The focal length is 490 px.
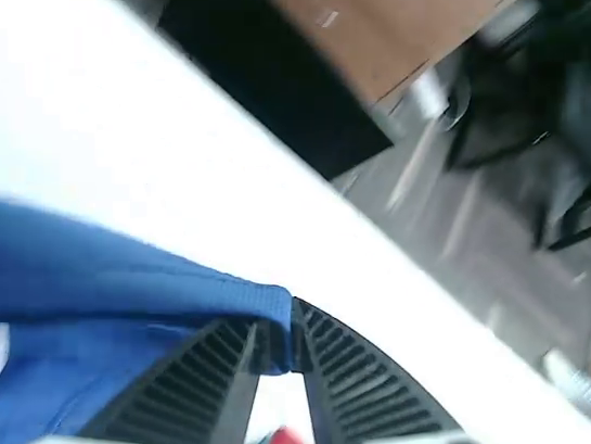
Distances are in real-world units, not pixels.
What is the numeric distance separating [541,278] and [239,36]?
53.19 inches

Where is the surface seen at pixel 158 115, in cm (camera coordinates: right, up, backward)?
(-9.0, 7.0, -32.9)

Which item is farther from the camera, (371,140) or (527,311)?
(527,311)

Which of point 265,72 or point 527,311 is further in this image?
point 527,311

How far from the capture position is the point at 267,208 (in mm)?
343

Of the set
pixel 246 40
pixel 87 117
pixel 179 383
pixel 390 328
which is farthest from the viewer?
pixel 246 40

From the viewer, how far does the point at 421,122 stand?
67.45 inches

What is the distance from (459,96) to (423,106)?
22.5 centimetres

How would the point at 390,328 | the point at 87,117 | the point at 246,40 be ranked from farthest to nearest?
the point at 246,40 > the point at 390,328 > the point at 87,117

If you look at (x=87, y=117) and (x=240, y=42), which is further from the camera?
(x=240, y=42)

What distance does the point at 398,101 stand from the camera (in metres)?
1.695

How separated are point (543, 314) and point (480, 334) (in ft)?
4.776

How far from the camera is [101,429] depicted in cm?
8.3

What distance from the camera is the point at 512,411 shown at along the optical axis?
1.265 feet

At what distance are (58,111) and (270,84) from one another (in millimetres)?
824

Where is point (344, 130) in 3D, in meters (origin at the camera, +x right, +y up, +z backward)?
(0.108, 0.201, -1.080)

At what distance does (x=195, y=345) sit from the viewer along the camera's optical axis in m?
0.109

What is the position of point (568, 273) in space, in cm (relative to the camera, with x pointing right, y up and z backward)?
(103.6, -19.3, -182.0)

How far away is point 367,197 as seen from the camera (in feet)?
4.775

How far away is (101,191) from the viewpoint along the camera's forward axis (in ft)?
0.957

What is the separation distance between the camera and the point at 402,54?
1.134 m

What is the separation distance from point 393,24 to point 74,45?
91.2 centimetres

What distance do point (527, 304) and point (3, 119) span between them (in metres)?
1.689
